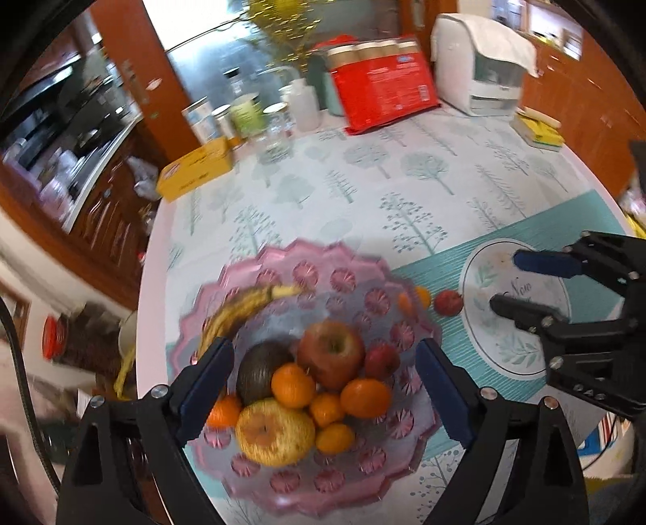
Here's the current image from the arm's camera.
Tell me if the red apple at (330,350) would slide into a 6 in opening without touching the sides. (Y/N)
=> Y
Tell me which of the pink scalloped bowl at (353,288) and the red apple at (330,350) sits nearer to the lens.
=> the red apple
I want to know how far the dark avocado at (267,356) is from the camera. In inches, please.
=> 9 in
